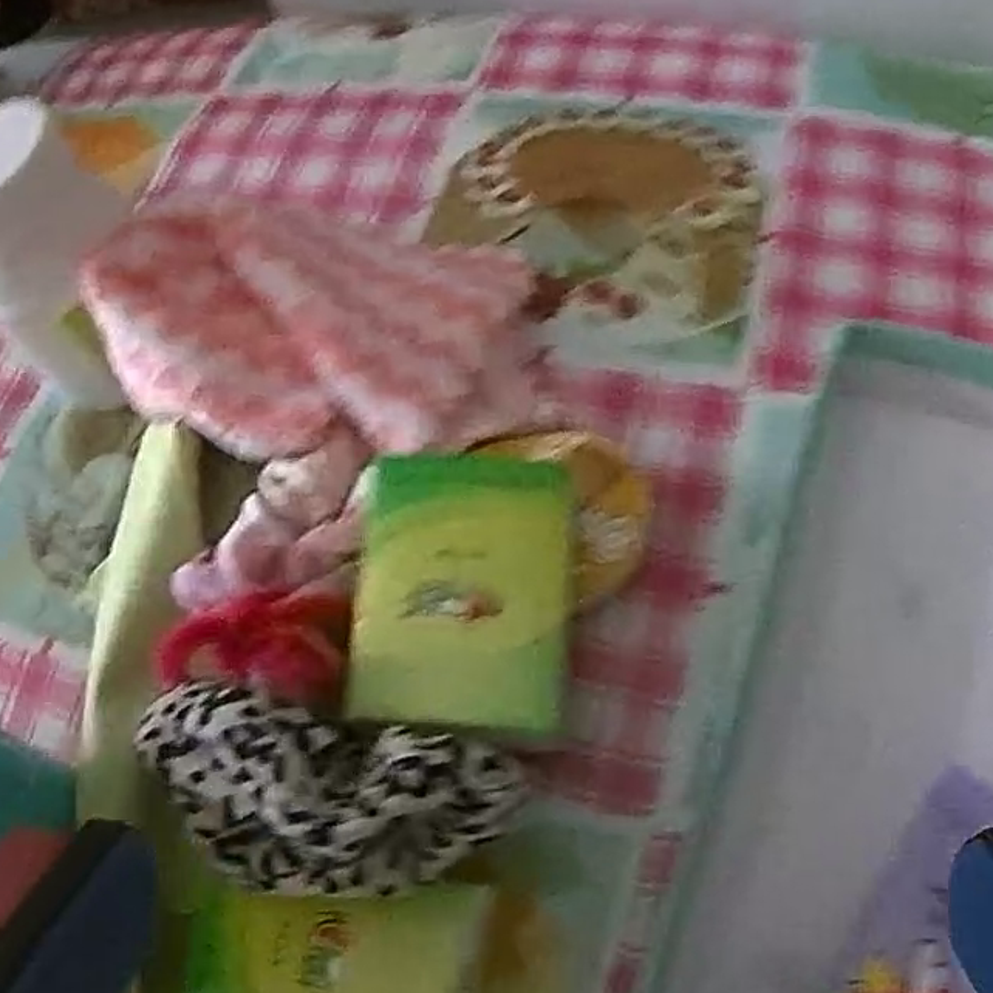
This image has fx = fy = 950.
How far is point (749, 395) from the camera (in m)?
0.261
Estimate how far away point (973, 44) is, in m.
0.337
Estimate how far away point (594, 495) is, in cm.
23.5
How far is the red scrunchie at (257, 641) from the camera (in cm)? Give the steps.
Real size ≈ 3.8 cm
Opposite edges: (172, 629), (344, 650)
Apparent size = √((344 - 172)² + (650 - 629)²) = 173 px
Distance from the camera = focal length · real size / apparent size = 950 · 3.8 / 173 = 20.9 cm
